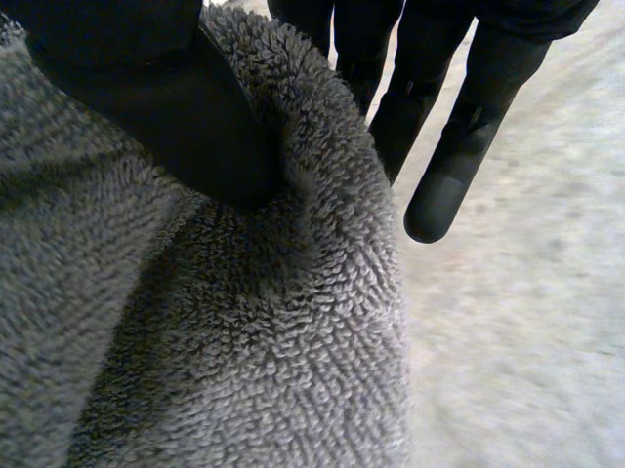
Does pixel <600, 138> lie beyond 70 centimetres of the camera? No
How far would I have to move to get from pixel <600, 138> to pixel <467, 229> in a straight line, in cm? 20.8 centimetres
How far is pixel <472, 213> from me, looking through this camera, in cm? 55.8 centimetres
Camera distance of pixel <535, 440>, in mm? 473 millimetres
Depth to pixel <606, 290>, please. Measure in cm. 47.6 centimetres
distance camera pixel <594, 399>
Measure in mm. 460 millimetres
